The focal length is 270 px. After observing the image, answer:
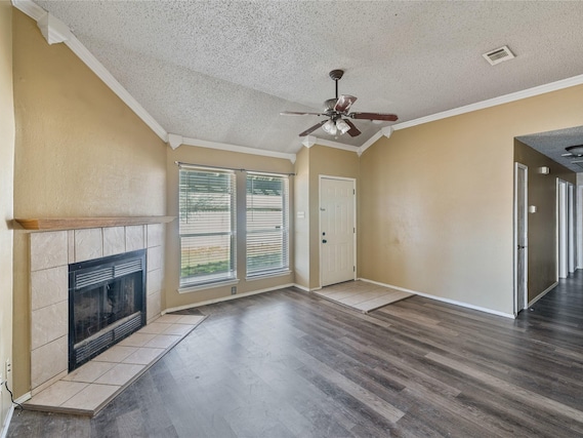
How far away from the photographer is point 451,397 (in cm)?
214

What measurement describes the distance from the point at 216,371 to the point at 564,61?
4.66 meters

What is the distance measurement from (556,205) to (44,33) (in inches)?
307

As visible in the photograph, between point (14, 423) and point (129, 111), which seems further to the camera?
point (129, 111)

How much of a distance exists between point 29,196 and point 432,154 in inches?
198

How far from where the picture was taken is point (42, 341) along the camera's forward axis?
89.4 inches

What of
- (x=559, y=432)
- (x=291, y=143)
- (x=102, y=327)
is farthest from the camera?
(x=291, y=143)

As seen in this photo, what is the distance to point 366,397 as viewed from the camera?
2.18m

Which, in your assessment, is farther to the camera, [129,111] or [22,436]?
[129,111]

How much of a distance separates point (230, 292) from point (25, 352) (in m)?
2.73

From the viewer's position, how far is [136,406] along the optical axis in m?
2.12

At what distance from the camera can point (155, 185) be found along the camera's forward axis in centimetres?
382

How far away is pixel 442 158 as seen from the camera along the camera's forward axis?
14.3 ft

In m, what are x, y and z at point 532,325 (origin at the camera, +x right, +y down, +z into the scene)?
(3.07, 1.36, 3.43)

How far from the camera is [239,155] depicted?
478cm

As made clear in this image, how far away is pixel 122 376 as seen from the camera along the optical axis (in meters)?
2.47

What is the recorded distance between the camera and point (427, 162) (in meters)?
4.55

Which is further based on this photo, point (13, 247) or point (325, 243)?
point (325, 243)

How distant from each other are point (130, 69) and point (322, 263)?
13.4ft

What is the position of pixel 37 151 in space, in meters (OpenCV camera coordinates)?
(-2.02, -0.54, 2.22)

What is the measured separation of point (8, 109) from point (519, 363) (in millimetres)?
4745

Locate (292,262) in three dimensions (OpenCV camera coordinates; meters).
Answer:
(0.03, 0.85, 5.43)

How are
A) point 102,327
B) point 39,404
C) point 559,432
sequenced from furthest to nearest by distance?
point 102,327 → point 39,404 → point 559,432
